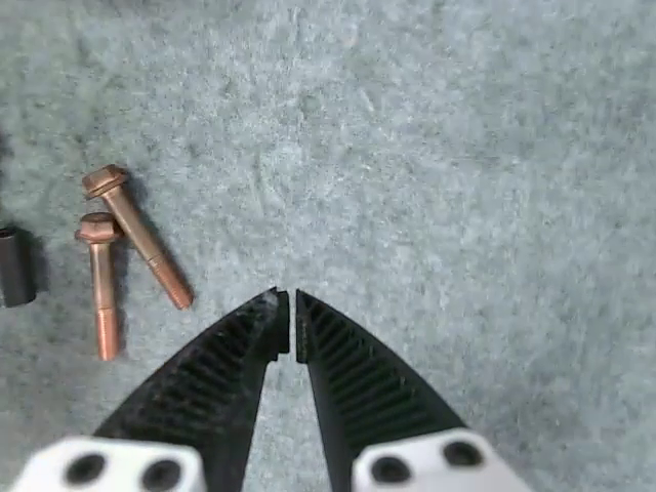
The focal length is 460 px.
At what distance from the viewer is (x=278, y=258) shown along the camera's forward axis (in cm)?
22.4

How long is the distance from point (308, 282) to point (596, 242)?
0.141 metres

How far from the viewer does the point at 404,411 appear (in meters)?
0.090

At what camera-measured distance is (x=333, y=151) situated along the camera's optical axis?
0.211 m

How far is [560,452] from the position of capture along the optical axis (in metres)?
0.261

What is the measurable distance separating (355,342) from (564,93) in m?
0.163

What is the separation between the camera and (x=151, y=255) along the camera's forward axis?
21.4cm

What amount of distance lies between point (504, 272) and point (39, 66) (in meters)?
0.231

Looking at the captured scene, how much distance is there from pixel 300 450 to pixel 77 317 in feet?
0.446

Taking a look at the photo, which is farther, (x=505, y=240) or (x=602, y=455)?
(x=602, y=455)

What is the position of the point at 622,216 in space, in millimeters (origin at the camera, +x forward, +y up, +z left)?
(222, 11, -143)

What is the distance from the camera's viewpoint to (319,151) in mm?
211

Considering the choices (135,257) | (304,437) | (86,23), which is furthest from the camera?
(304,437)

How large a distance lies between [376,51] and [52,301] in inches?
7.60

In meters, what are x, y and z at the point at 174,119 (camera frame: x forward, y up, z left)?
(0.206, 0.053, 0.065)

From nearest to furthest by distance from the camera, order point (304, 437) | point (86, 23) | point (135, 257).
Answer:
point (86, 23) → point (135, 257) → point (304, 437)

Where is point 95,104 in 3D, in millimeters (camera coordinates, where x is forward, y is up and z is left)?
(204, 59, 99)

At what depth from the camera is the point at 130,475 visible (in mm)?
71

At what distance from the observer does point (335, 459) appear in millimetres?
88

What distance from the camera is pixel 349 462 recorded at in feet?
0.267

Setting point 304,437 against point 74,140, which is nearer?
point 74,140

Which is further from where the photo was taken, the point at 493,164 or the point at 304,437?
the point at 304,437

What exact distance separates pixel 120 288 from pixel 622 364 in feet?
0.853
